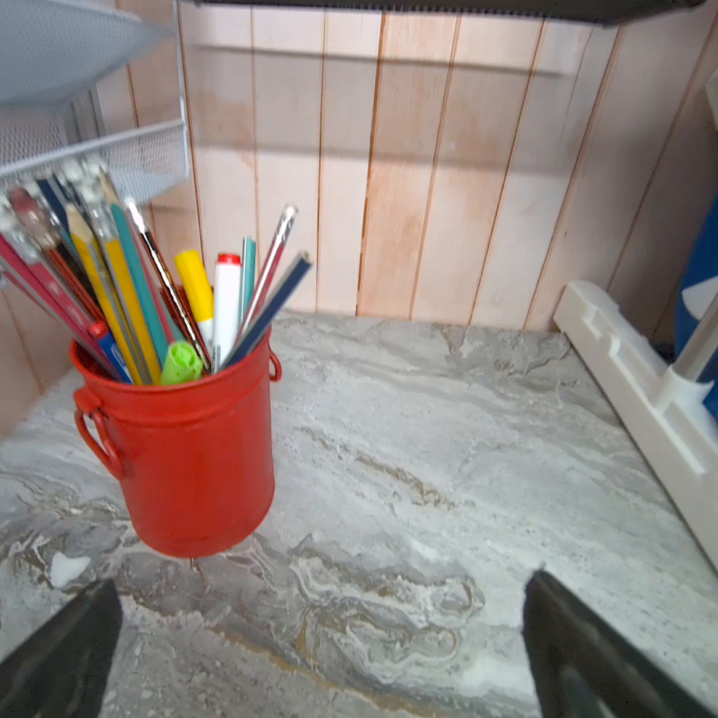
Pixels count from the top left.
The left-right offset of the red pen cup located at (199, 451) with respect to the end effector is 5.6cm to the left.
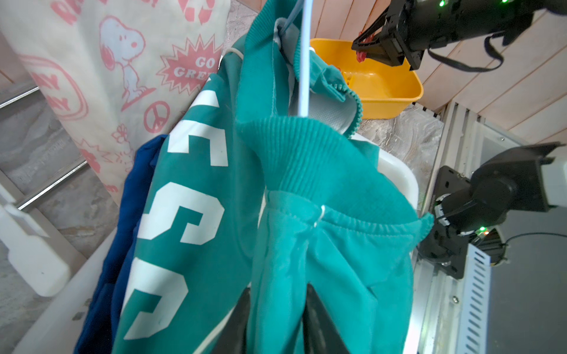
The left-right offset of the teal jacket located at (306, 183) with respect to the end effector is 1.2cm to the right.
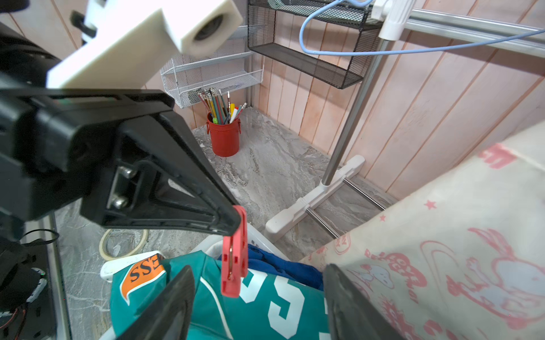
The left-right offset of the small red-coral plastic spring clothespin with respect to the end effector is 1.8cm to the left.
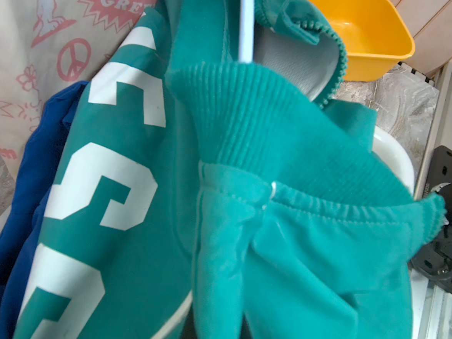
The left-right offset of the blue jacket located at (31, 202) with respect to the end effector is 11.4cm to the left.
